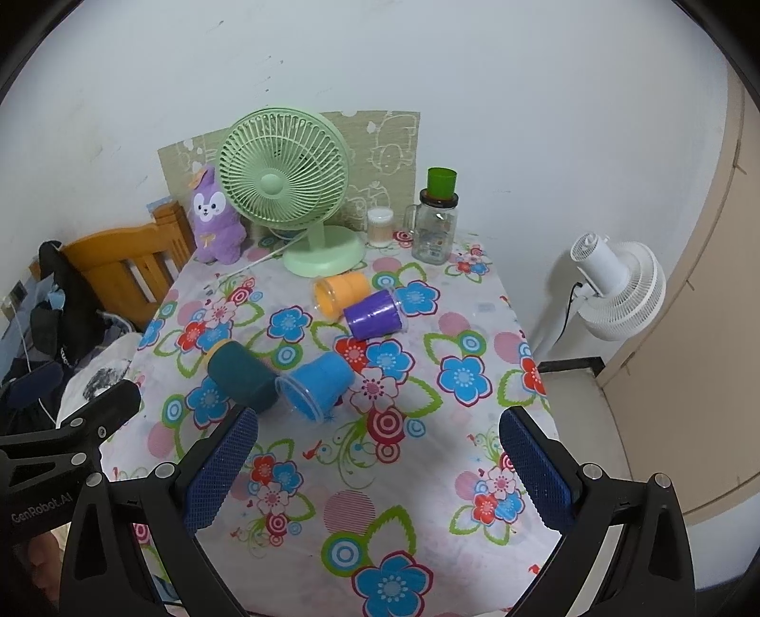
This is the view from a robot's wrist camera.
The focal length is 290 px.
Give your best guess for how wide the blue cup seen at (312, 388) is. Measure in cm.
The estimated width of the blue cup seen at (312, 388) is 6.0 centimeters.
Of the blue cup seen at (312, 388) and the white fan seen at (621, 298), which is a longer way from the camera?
Of the pair the blue cup seen at (312, 388) and the white fan seen at (621, 298), the one farther out is the white fan.
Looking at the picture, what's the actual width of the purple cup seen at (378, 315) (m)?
The real-world width of the purple cup seen at (378, 315) is close to 0.080 meters.
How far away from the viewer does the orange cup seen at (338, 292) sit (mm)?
From the viewpoint of this photo, the orange cup seen at (338, 292) is 434 millimeters away.
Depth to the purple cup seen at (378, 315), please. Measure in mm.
The purple cup seen at (378, 315) is at a depth of 414 millimeters.
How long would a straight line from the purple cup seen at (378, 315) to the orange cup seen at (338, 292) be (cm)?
The distance from the purple cup seen at (378, 315) to the orange cup seen at (338, 292) is 7.2 centimeters.
